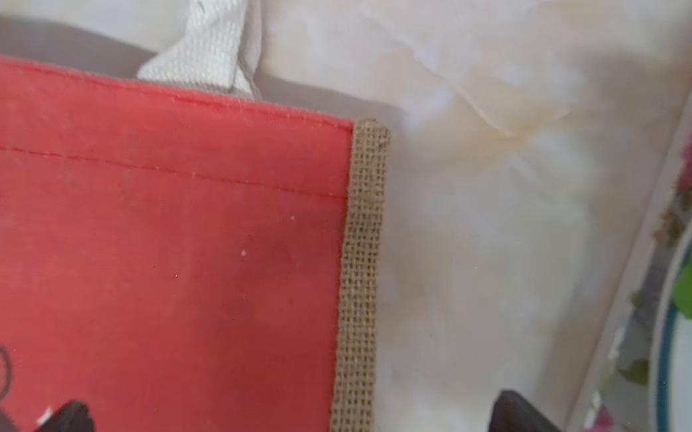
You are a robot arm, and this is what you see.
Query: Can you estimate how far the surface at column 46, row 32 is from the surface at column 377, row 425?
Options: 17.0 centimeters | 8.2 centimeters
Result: 17.0 centimeters
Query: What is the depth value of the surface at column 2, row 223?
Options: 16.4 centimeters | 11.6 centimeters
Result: 11.6 centimeters
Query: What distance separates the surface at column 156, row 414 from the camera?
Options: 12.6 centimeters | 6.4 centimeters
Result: 12.6 centimeters
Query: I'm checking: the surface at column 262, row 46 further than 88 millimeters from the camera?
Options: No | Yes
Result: Yes
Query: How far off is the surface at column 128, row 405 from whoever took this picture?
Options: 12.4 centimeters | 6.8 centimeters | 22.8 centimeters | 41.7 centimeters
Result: 12.4 centimeters
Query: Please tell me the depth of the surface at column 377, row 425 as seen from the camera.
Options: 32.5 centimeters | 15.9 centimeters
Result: 15.9 centimeters
